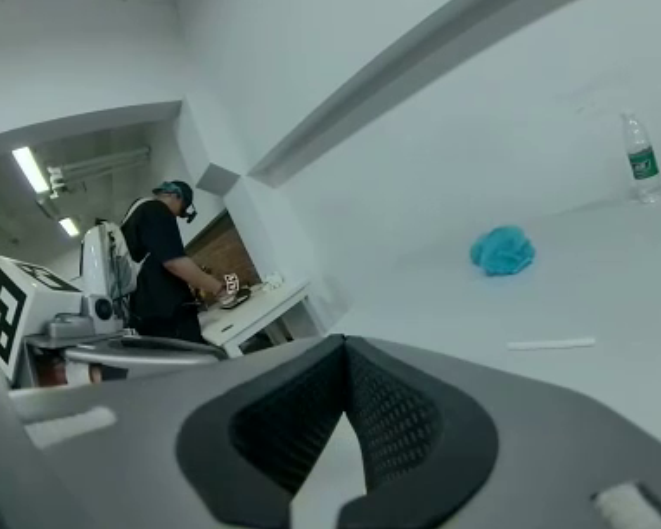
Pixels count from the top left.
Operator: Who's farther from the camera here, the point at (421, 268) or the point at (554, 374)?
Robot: The point at (421, 268)
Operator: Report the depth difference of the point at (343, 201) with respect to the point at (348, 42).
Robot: 565 millimetres
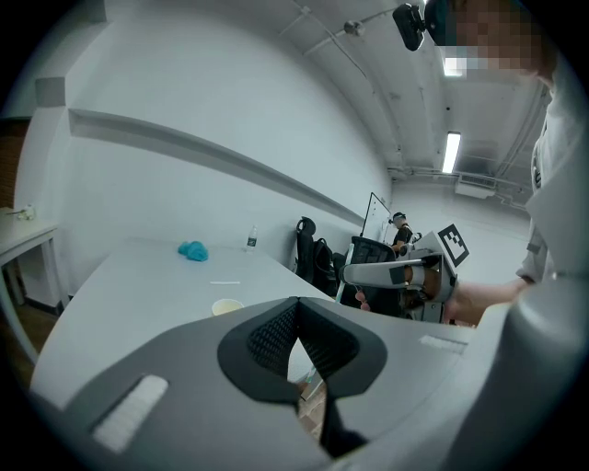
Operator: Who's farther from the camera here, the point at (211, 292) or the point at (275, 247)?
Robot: The point at (275, 247)
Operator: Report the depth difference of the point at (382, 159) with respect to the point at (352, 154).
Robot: 882 millimetres
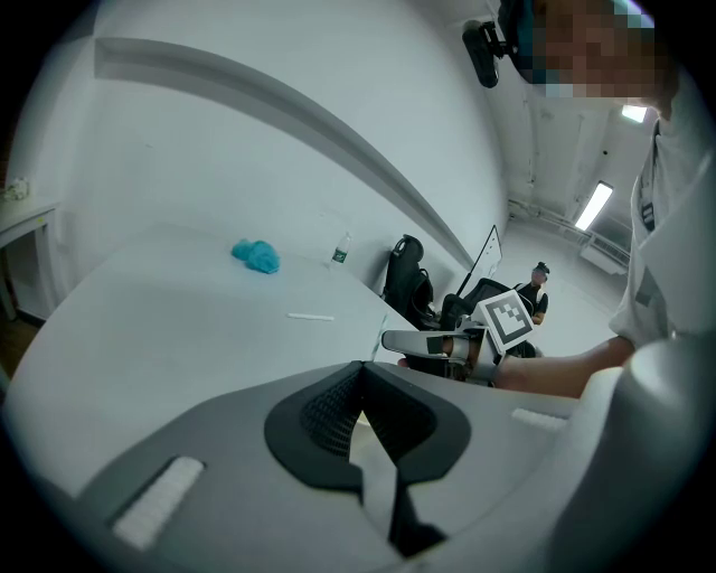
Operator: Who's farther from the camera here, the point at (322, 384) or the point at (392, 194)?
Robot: The point at (392, 194)
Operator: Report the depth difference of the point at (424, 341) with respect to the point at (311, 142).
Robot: -536 millimetres
